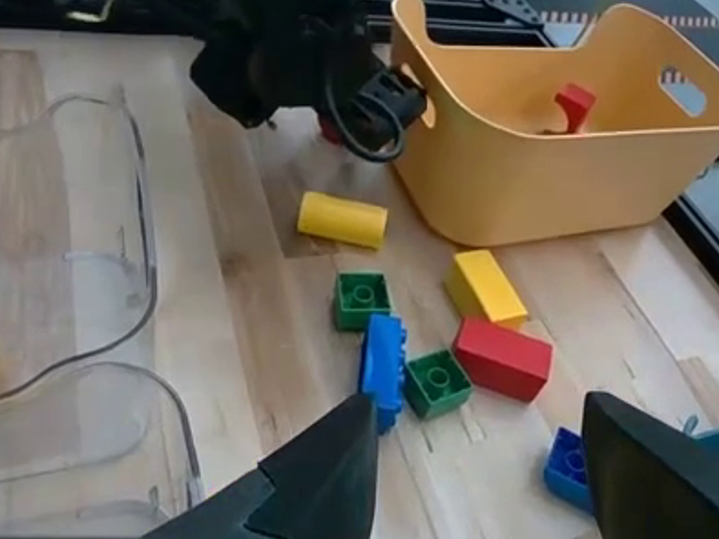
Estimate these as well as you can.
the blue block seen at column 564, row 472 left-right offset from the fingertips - Right: 0.07 m.
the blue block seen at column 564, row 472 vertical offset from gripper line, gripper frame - Down: 0.14 m.
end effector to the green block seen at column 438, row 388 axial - 0.22 m.
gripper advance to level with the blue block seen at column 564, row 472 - 0.19 m.
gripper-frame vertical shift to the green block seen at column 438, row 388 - Down: 0.11 m.
